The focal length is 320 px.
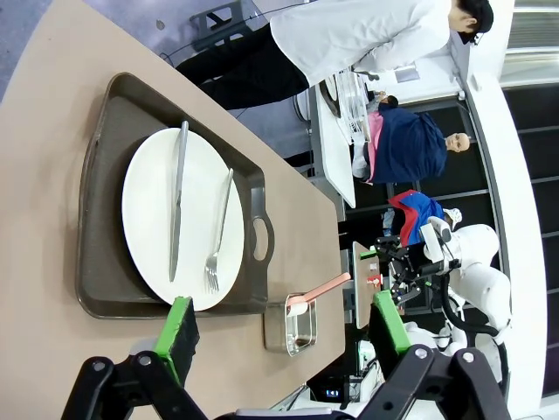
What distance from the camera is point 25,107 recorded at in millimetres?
232

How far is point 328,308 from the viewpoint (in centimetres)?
101.5

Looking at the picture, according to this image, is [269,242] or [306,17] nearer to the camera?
[269,242]

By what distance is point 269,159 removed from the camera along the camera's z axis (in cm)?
75.1

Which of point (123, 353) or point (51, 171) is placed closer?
point (51, 171)

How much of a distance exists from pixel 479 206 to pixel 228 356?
497.5 centimetres

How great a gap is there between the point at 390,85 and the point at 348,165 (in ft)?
13.206

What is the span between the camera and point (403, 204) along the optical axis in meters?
2.955

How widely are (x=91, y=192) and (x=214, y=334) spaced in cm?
28.6

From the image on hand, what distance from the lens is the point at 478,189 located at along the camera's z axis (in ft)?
14.183

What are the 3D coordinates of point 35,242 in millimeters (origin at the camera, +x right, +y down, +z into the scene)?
(-230, 26, 237)

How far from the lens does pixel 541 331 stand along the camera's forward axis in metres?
3.206

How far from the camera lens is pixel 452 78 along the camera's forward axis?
4.516 m

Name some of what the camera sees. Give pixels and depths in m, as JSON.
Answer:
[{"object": "plate", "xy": [149, 220], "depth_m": 0.367}]

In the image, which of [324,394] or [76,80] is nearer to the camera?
[76,80]

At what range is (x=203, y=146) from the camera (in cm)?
47.8

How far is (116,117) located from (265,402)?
568 millimetres

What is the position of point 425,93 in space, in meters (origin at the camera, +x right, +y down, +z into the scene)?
(2.483, -2.047, 4.688)
